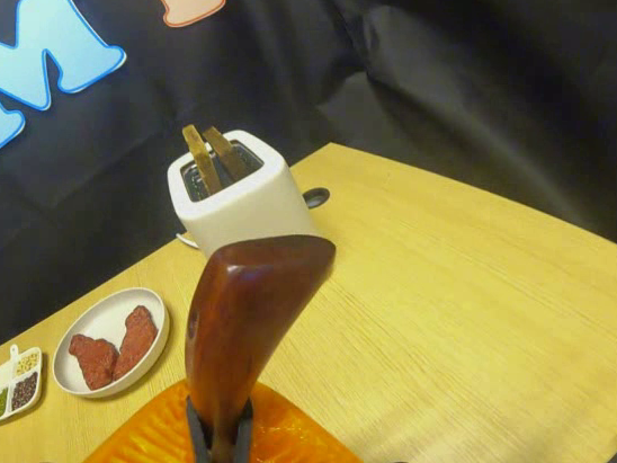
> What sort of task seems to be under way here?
It looks like a pretend kitchen task, with the gripper holding a brown handled item over the table.
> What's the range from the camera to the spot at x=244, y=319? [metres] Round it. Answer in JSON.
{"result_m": 0.08}
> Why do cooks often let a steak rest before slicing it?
To keep the juices in
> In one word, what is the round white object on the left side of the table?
Plate
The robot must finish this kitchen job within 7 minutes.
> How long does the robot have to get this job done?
7 minutes
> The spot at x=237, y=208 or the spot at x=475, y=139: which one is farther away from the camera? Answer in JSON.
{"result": "spot at x=475, y=139"}
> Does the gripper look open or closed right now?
It looks closed around a glossy brown handle-like object.
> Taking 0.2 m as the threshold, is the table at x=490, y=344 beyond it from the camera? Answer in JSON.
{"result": true}
